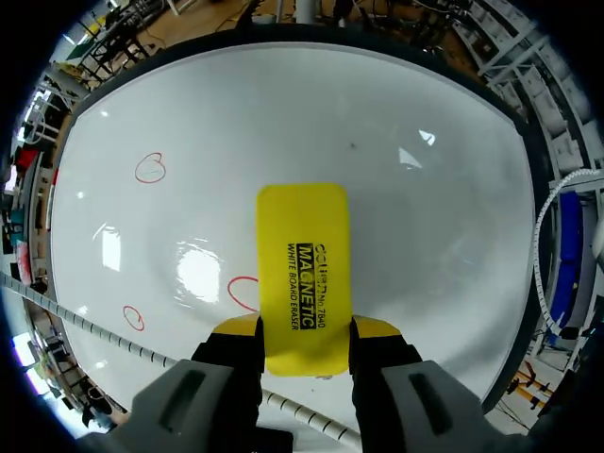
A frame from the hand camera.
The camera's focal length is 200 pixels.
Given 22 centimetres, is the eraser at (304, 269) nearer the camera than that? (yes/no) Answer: Yes.
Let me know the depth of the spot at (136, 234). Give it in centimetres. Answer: 13.8 centimetres.
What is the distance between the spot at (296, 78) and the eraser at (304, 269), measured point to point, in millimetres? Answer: 165 millimetres.
